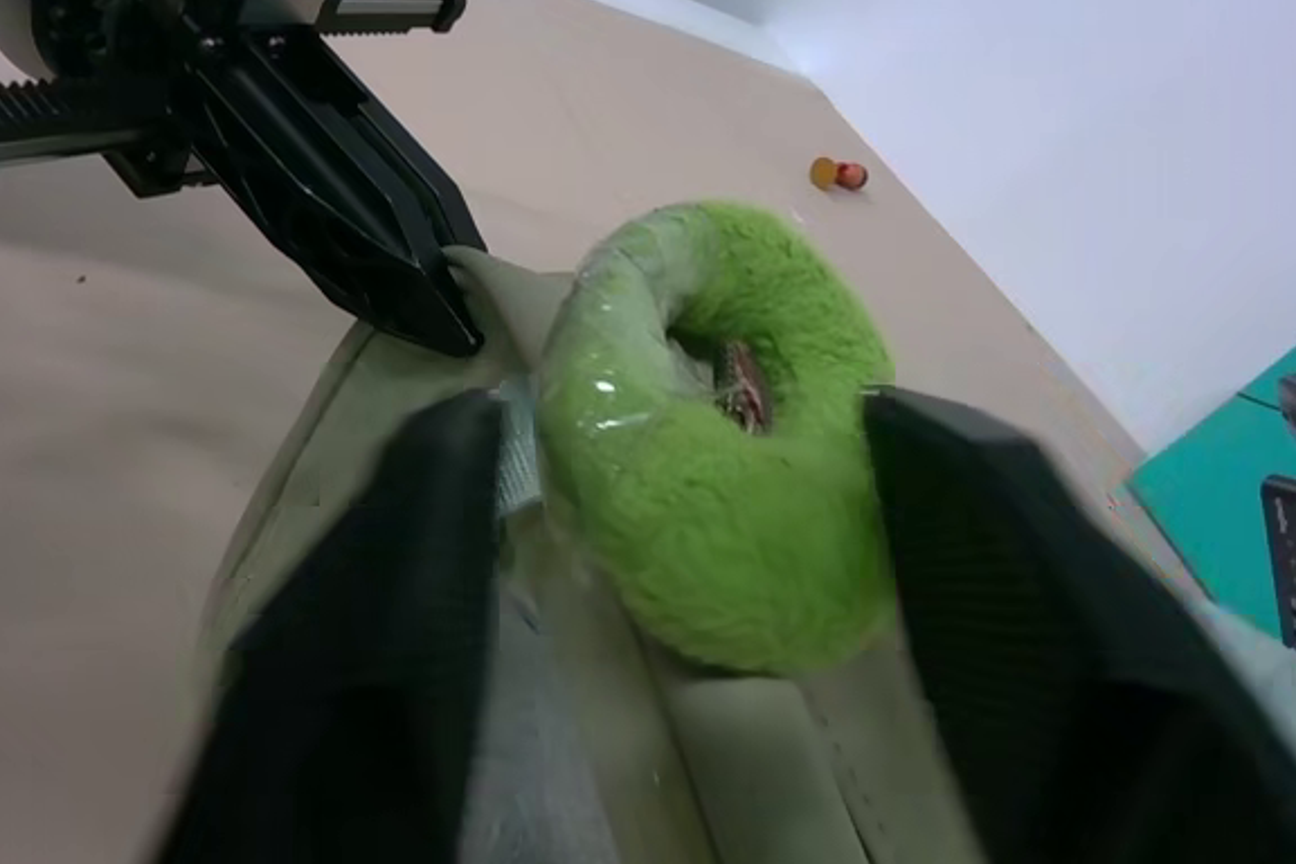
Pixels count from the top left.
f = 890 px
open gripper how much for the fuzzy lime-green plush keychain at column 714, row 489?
3.8 centimetres
